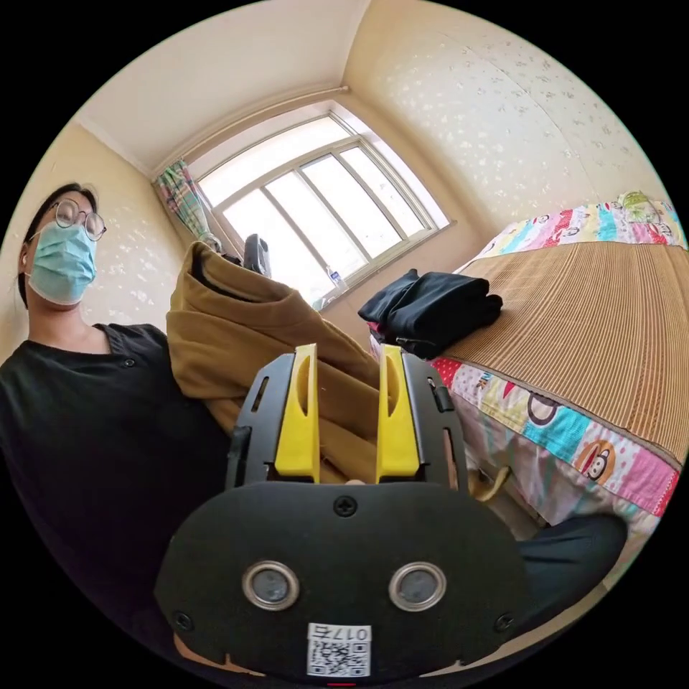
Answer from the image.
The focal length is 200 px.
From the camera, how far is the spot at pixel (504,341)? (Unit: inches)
17.2
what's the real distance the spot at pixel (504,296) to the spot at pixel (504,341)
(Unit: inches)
12.4
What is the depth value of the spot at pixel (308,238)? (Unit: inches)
68.9
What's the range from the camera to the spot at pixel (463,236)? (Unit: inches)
65.3
